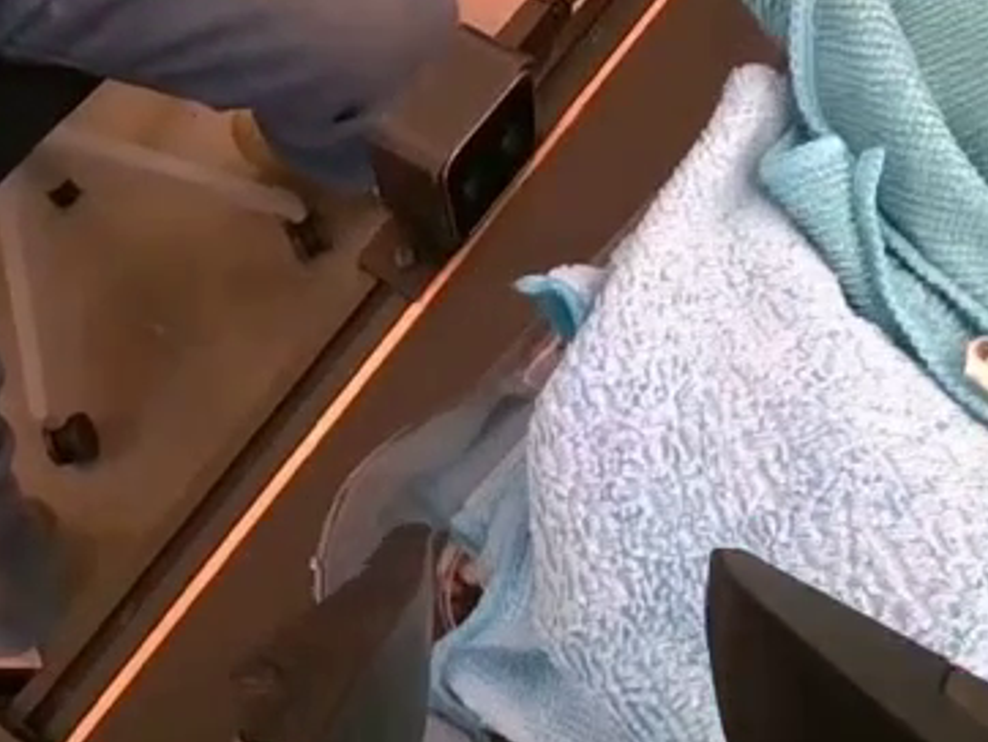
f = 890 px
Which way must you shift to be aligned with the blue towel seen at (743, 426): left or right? Right.
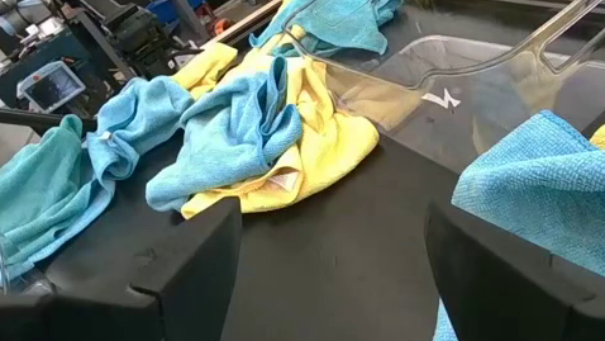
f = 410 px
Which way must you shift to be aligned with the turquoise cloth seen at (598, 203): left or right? Right.
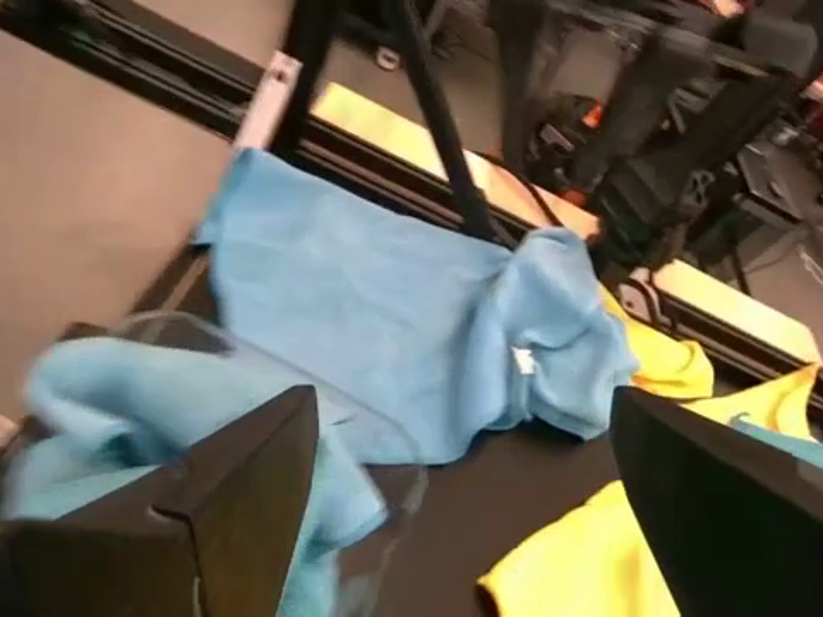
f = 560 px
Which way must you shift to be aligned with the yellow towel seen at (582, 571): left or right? Right.
